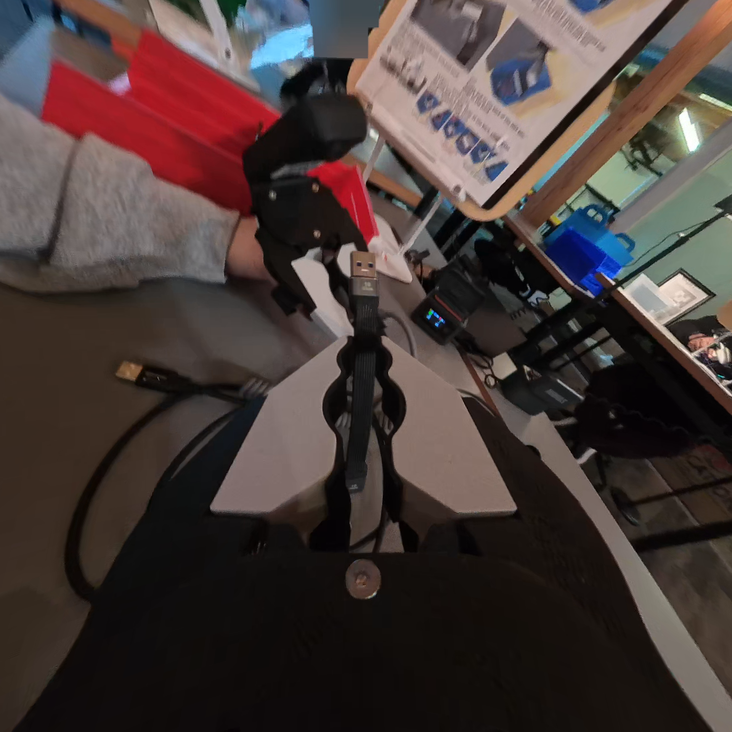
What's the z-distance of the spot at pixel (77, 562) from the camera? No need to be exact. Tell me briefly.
It's roughly 0.15 meters from the lens.
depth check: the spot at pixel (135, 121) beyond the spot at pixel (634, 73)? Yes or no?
No
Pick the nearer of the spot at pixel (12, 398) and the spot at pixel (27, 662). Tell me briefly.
The spot at pixel (27, 662) is the nearer one.
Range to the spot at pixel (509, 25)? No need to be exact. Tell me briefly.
That's 0.41 meters.
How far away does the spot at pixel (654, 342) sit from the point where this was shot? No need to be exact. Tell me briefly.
About 1.34 meters from the camera.
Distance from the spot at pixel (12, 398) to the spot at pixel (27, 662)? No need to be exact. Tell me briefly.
Around 0.13 meters.
